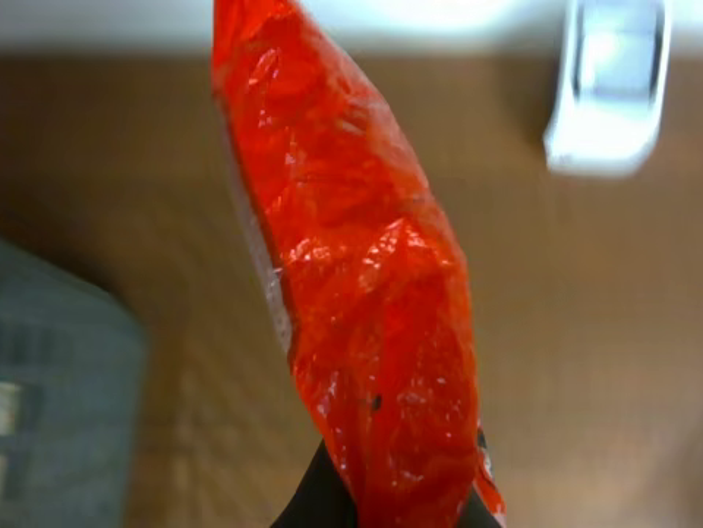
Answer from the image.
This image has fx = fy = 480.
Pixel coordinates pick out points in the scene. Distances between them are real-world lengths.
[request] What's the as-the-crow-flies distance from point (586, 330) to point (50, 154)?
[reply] Around 57.6 cm, point to point.
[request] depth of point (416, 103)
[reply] 50.0 cm from the camera.
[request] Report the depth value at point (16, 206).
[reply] 51.8 cm from the camera.
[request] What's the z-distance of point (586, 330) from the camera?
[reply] About 42.8 cm.
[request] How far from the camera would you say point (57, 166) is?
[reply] I'd say 52.4 cm.
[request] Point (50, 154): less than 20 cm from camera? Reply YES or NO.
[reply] NO.
